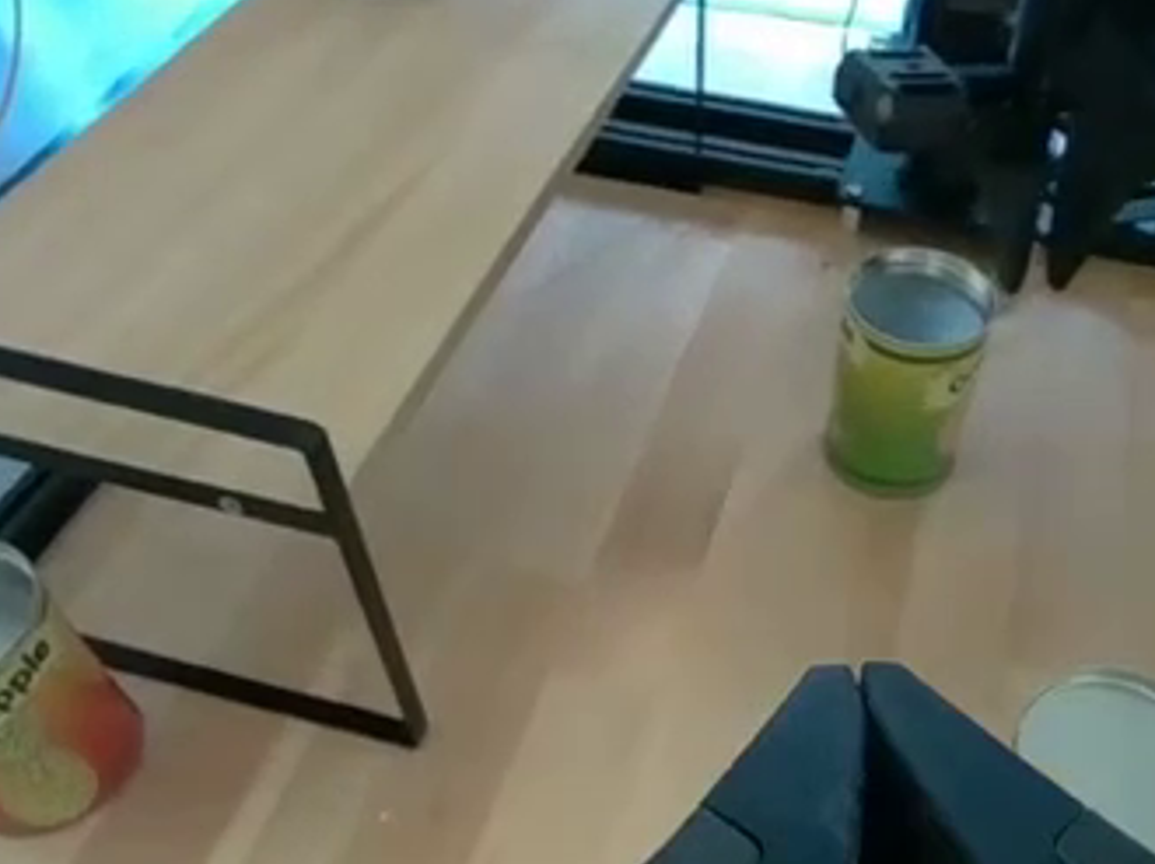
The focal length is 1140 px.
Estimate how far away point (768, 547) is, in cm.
52.9
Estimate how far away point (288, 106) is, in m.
0.486
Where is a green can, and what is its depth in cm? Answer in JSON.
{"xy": [922, 295], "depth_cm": 49.6}
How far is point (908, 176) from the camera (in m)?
0.684
